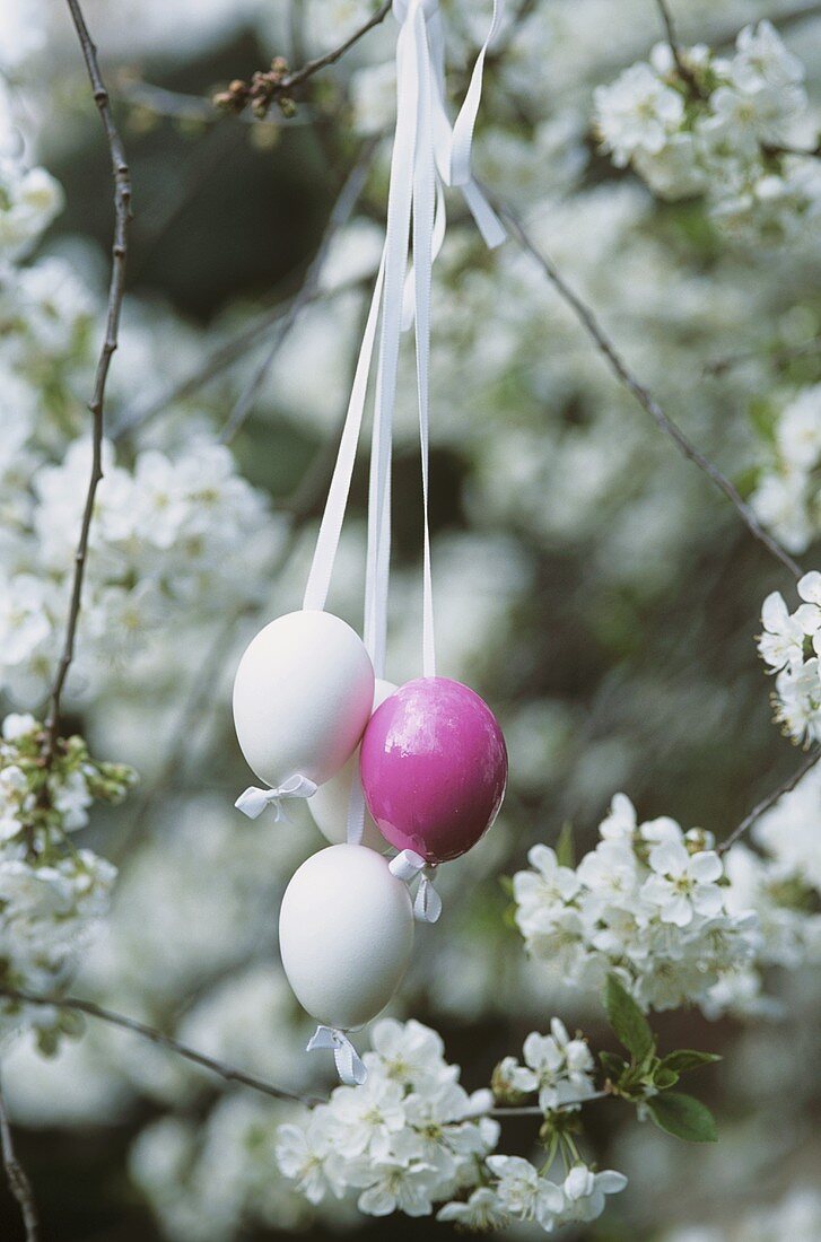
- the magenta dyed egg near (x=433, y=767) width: 4.3cm
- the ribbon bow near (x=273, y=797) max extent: 2.4cm
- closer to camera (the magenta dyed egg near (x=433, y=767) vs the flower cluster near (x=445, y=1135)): The magenta dyed egg
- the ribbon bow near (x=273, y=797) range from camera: 54.8cm
